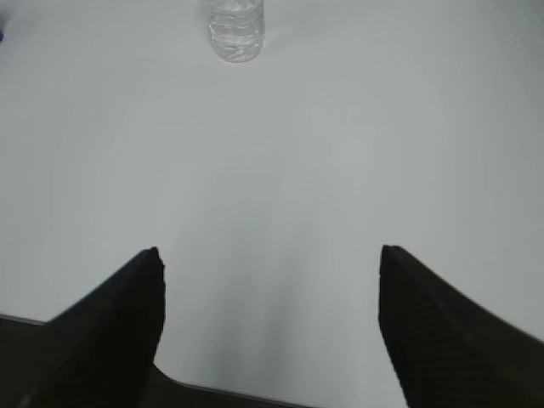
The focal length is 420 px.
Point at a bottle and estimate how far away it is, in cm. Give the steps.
Position in the image: (235, 20)
Endpoints: (210, 31), (263, 31)
Size in the image = 263 - 210 = 53 px
Real size ~ 6.4 cm
Depth = focal length * real size / size in the image = 420 * 6.4 / 53 = 50.7 cm
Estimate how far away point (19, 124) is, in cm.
46.0
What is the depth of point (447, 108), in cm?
47.5
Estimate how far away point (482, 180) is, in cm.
41.6
